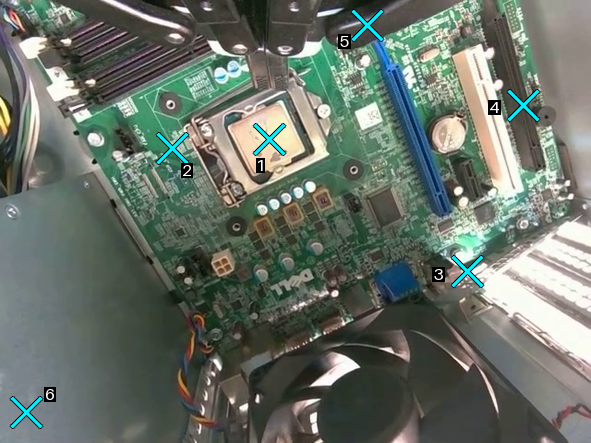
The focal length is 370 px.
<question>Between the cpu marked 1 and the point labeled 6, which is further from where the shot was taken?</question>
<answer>cpu marked 1</answer>
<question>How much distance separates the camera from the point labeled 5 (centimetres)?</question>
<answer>9.0</answer>
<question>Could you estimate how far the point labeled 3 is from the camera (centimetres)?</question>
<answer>23.1</answer>
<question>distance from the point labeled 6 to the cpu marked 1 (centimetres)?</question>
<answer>14.9</answer>
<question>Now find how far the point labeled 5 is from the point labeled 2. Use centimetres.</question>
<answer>13.9</answer>
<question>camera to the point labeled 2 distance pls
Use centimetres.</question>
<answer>19.9</answer>
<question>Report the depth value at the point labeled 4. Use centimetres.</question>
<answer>20.2</answer>
